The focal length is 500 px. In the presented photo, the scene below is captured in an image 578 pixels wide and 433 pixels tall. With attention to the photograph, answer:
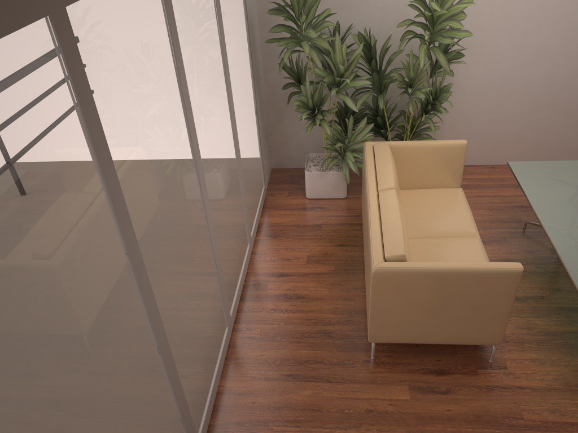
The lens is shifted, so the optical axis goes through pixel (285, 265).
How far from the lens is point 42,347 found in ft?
4.54

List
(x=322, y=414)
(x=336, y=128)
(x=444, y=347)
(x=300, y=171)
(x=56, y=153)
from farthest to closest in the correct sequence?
(x=300, y=171), (x=336, y=128), (x=444, y=347), (x=322, y=414), (x=56, y=153)

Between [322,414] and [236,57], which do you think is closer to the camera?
[322,414]

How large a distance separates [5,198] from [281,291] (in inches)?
115

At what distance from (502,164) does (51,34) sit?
5.08m

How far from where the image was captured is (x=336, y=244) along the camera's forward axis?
177 inches

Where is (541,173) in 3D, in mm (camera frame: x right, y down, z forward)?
(2130, -763, 4150)

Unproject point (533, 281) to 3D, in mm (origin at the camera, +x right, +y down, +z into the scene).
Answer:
(1959, 128, 3940)

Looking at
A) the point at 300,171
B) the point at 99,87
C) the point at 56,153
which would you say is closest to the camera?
the point at 56,153

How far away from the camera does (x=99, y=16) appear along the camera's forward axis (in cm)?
169

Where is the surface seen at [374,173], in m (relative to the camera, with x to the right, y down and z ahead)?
(0.69, -0.70, 3.85)

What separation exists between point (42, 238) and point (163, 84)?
3.94 feet

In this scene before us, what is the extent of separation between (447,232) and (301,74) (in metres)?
2.06

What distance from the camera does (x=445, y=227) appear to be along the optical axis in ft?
12.7

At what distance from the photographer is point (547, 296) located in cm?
379

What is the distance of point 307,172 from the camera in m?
4.98

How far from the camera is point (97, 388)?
1694 mm

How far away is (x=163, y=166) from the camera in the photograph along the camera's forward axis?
2307 millimetres

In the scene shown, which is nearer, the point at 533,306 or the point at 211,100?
the point at 211,100

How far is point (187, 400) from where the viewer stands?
8.76 feet

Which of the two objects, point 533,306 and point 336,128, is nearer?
point 533,306

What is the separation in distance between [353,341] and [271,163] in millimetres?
2828

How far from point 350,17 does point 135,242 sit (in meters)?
3.74
